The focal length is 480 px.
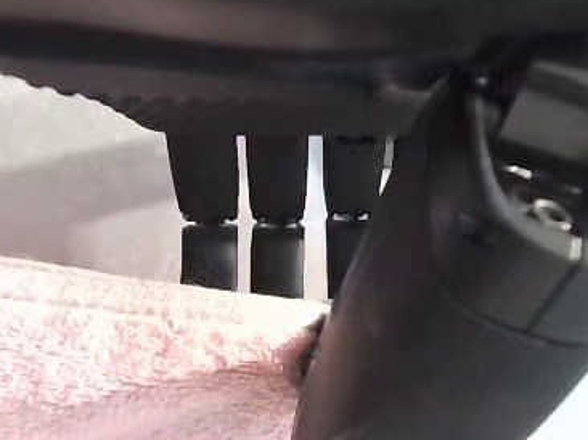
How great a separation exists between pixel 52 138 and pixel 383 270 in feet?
0.64

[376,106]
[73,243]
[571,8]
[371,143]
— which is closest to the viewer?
[571,8]

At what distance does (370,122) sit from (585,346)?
0.144ft

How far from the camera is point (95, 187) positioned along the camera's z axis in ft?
0.72

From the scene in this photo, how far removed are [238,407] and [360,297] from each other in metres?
0.04

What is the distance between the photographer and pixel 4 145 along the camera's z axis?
0.21 metres

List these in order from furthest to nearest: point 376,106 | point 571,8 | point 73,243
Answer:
point 73,243 → point 376,106 → point 571,8

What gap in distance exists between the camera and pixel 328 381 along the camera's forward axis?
0.07 meters

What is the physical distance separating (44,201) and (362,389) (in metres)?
0.19

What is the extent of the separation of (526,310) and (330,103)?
3.5cm

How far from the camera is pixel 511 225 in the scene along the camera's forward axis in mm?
47

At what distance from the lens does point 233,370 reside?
91 mm

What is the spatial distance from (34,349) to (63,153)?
14.4 cm

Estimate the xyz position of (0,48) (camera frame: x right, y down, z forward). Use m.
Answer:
(-0.032, -0.019, 0.058)

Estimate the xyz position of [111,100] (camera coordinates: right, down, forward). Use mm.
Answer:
(-27, -18, 77)

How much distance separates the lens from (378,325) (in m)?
0.06

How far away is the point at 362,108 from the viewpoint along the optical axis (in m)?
0.07

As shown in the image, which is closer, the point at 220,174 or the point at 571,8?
the point at 571,8

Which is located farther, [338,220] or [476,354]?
[338,220]

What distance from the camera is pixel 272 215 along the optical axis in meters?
0.15

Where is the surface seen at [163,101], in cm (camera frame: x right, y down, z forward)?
(-2.0, -1.8, 7.8)

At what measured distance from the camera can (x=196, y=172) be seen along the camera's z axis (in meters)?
0.14
